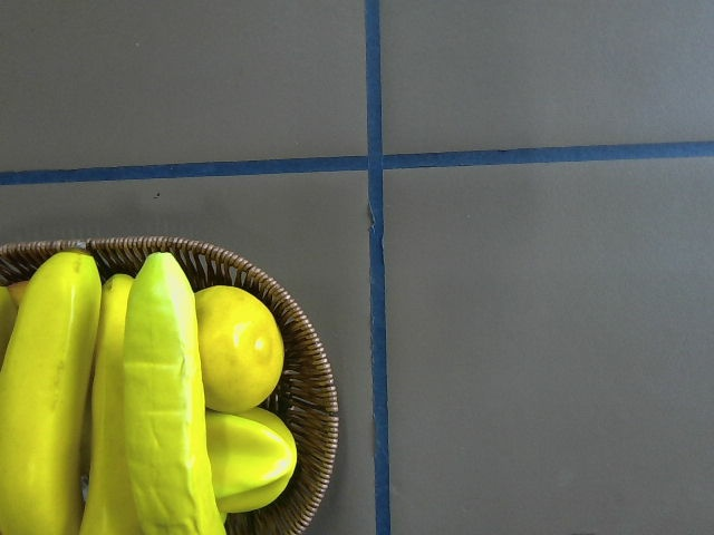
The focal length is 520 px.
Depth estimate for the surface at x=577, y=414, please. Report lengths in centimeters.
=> 35.3 cm.
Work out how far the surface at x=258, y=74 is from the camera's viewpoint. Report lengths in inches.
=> 14.6 in.
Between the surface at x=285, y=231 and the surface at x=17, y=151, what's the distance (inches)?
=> 8.4 in.
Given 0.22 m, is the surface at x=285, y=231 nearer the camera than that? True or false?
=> False.
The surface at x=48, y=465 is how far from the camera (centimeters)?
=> 26.6 cm.
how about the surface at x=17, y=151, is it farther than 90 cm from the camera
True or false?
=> False.
